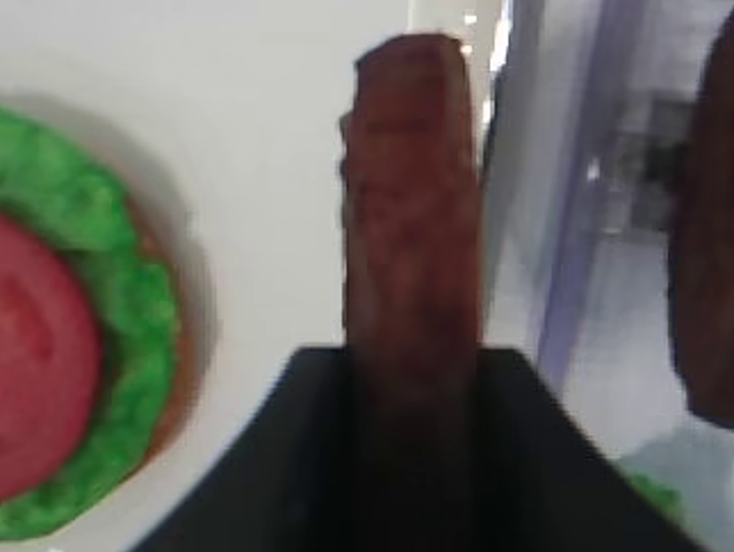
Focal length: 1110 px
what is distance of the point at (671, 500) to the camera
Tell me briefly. The point at (671, 500) sits about 26.2 cm away.
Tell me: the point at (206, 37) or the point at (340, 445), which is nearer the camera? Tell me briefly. the point at (340, 445)
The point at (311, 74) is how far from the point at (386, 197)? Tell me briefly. About 17.6 cm.
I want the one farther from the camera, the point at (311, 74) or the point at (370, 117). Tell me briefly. The point at (311, 74) is farther.
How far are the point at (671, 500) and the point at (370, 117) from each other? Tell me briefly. Somewhere around 17.5 cm.
